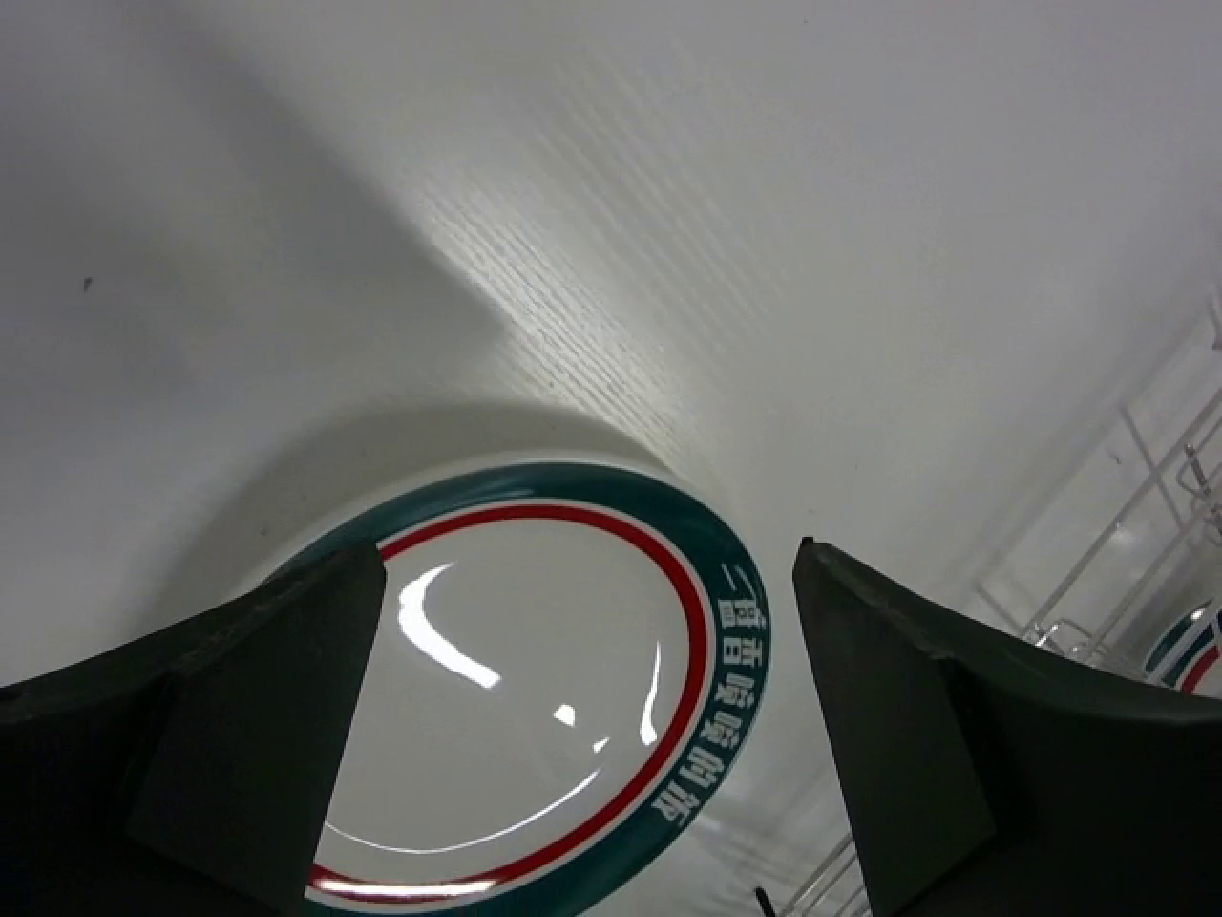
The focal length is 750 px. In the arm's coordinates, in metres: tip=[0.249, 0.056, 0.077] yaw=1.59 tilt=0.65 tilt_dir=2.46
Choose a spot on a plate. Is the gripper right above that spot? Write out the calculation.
Plate: at (558, 705)
Spot straight below the gripper: (499, 460)
Offset right in the picture ~ 0.021 m
Offset up in the picture ~ -0.105 m
Picture right, in the arm's axes = (cos(yaw), sin(yaw)) = (cos(1.59), sin(1.59)) = (-0.019, 1.000)
Picture up, in the arm's axes = (-sin(yaw), cos(yaw)) = (-1.000, -0.019)
Move = offset right * picture right + offset up * picture up = 0.021 * (-0.019, 1.000) + (-0.105) * (-1.000, -0.019) = (0.105, 0.023) m
Target = tip + move = (0.249, 0.056) + (0.105, 0.023) = (0.354, 0.079) m
Distance to move = sqrt(0.105**2 + 0.023**2) = 0.107 m
Lined up (within 0.02 m)? 0.107 >= 0.02, so no
